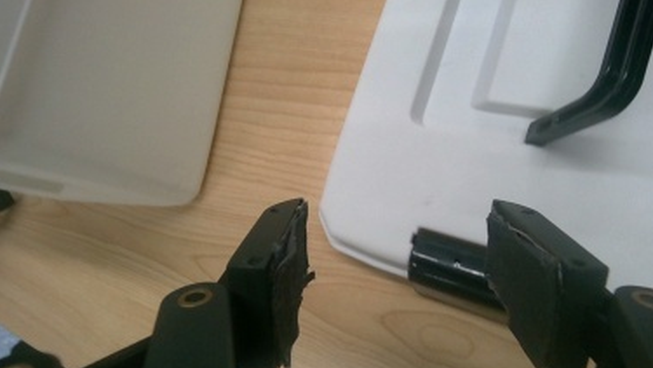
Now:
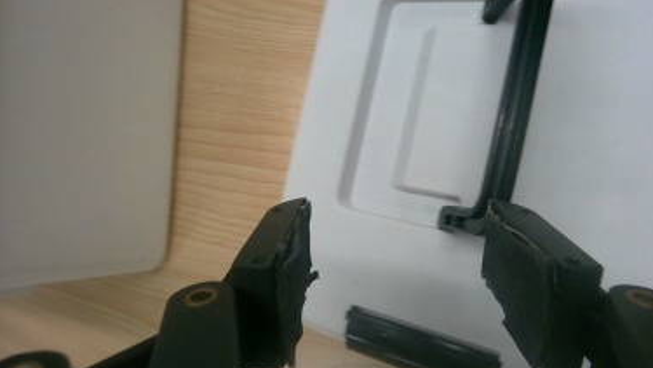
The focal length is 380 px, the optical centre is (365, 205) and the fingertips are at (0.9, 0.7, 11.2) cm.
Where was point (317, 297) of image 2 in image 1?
[378, 221]
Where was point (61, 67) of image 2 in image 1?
out of view
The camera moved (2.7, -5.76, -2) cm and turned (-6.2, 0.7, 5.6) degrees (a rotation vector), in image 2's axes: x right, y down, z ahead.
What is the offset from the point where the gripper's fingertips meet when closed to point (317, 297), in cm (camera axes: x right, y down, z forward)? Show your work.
Same point in image 1: (378, 221)
Lens distortion: small
Corrected for the turn = (378, 221) rotated by (6.2, -0.7, -5.6) degrees = (373, 179)
Shift in y = 179 − 297 = -118 px
Pixels from centre = 179 − 205 = -26 px
Depth = (focal length × move down − pixels from centre × move ahead) ÷ shift = (380 × (-5.76) − (-26) × (-2)) ÷ (-118) = (-2188.8 − 52) ÷ (-118) = -2240.8 ÷ (-118) = 19.0 cm
Right of the camera = (x − centre x) × depth ÷ focal length = (317 − 365) × 19.0 ÷ 380 = -2.4 cm
Down from the camera = (y − centre y) × depth ÷ focal length = (297 − 205) × 19.0 ÷ 380 = 4.6 cm
Offset = (right, down, depth) − fingertips = (-2.4, 4.6, 19.0) − (0.9, 0.7, 11.2) = (-3.3, 3.9, 7.8) cm
If I closed now, would that point be between the fingertips? no
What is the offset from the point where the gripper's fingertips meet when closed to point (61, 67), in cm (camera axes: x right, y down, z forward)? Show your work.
Same point in image 1: out of view, so can't triangulate
Depth by eye ≈ 19.5 cm
Right of the camera ≈ -15.7 cm
Down from the camera ≈ -7.2 cm
Offset = (right, down, depth) − fingertips = (-15.7, -7.2, 19.5) − (0.9, 0.7, 11.2) = (-16.6, -7.9, 8.3) cm
If I closed now, would that point be between the fingertips? no
